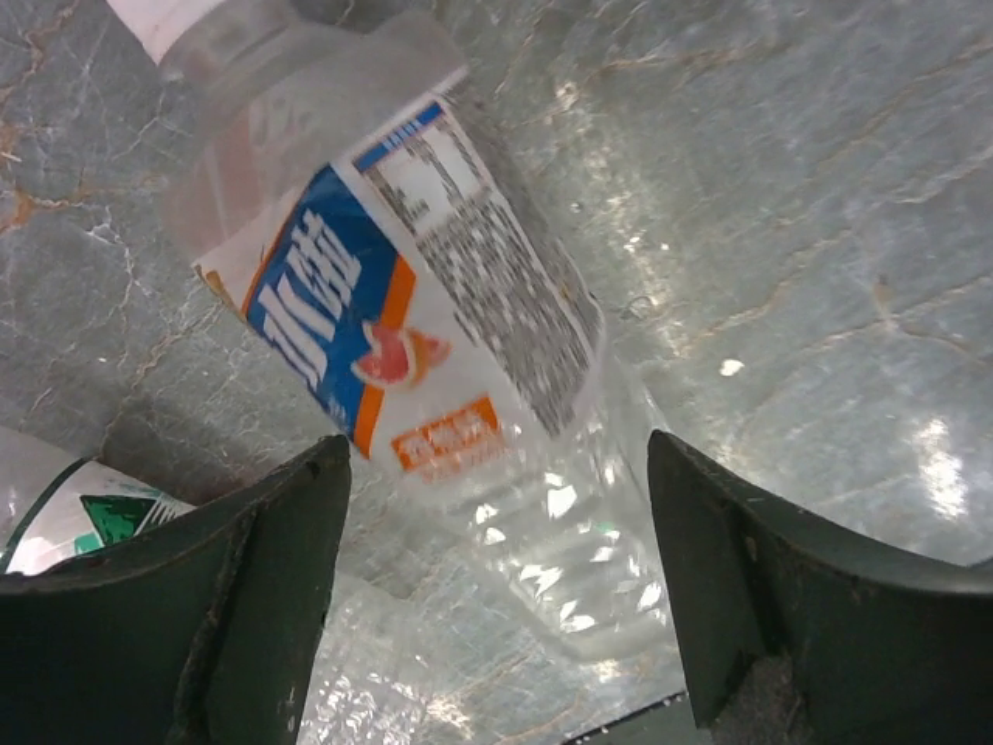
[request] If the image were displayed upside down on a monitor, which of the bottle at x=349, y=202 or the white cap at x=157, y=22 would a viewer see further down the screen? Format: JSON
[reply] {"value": "the white cap"}
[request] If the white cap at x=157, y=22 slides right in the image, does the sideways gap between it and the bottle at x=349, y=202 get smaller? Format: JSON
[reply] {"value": "yes"}
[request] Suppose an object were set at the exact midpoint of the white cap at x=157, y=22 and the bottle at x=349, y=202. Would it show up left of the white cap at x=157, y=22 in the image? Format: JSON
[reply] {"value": "no"}
